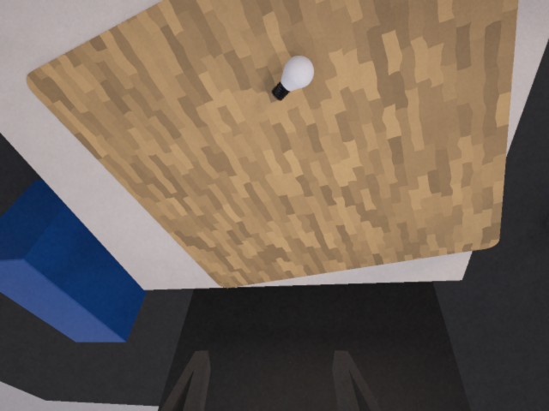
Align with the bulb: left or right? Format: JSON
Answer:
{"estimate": "right"}
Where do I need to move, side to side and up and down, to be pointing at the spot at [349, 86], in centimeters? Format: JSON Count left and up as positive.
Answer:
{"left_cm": -6.5, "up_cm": 5.0}
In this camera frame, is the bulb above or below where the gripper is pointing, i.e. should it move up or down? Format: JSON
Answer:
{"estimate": "up"}
